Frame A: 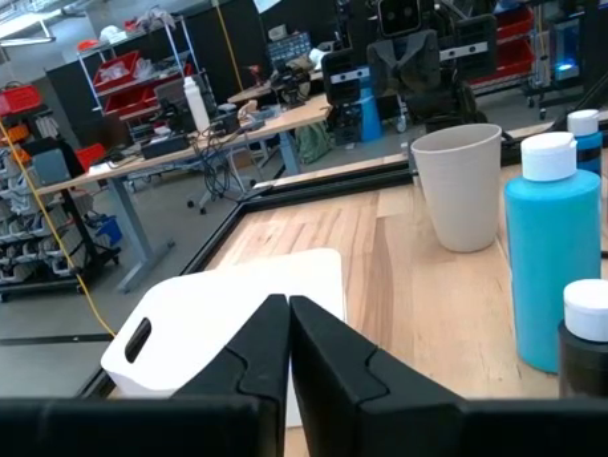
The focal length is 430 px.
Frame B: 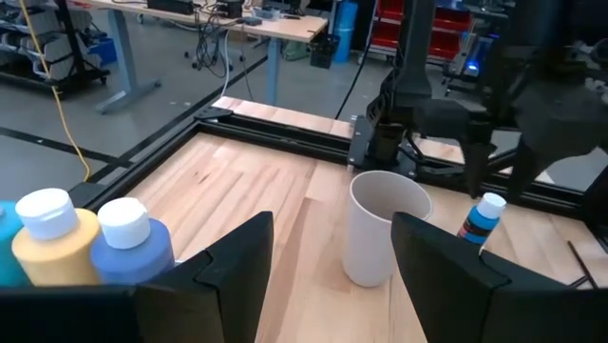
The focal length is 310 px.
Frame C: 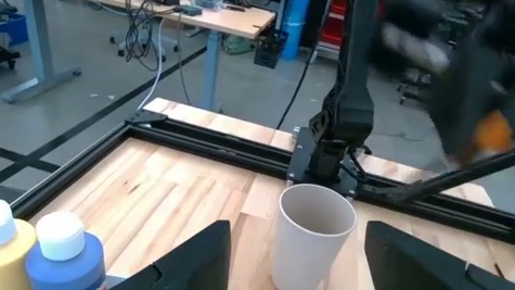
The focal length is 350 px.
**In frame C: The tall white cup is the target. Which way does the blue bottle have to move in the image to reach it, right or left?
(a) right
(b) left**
a

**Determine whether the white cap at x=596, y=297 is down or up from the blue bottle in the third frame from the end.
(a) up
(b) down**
b

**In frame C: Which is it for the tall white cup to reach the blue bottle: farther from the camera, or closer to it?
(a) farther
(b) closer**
b

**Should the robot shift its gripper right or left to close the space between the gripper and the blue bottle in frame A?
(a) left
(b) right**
b

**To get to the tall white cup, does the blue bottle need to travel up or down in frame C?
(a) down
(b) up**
b

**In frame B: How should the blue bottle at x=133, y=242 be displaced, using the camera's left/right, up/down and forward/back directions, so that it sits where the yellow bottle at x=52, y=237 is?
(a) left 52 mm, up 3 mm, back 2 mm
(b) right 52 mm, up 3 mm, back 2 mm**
a

